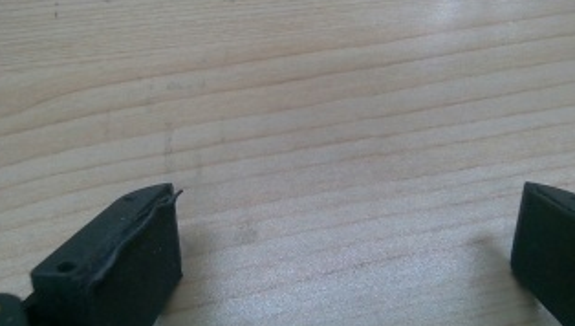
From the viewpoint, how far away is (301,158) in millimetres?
124

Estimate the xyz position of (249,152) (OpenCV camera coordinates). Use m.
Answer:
(-0.012, -0.003, 0.125)

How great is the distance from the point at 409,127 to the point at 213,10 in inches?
3.36

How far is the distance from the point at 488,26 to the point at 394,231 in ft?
0.28

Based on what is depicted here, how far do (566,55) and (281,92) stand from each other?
99 millimetres

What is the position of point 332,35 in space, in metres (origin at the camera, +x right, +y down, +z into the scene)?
(0.016, -0.045, 0.143)

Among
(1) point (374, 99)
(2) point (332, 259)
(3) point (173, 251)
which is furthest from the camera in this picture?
(1) point (374, 99)

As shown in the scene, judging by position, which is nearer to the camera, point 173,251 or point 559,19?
point 173,251

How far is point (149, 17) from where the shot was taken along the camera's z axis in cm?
15.2

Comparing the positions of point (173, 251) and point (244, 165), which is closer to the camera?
point (173, 251)

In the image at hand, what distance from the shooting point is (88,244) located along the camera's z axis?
67 mm

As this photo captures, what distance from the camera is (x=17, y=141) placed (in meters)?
0.13

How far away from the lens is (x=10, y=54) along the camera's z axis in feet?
0.48

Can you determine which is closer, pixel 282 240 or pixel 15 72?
pixel 282 240

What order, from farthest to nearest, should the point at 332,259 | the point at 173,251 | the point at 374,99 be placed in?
the point at 374,99
the point at 332,259
the point at 173,251

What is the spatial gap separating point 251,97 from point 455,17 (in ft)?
0.27

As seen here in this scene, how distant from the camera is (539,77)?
0.427 ft

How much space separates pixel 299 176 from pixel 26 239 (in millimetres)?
80

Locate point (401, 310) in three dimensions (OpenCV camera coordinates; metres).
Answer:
(0.030, 0.039, 0.101)

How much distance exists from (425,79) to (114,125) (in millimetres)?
105

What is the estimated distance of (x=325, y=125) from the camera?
129 mm

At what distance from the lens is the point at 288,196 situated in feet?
0.39

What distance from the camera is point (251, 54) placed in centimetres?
14.1
